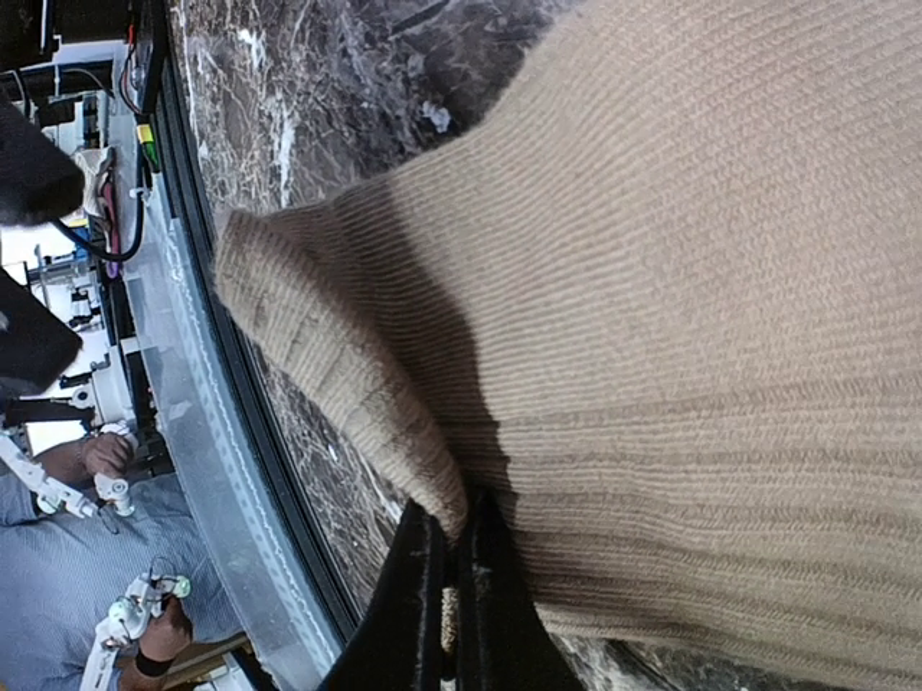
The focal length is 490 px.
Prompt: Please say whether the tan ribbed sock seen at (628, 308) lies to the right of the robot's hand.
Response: Yes.

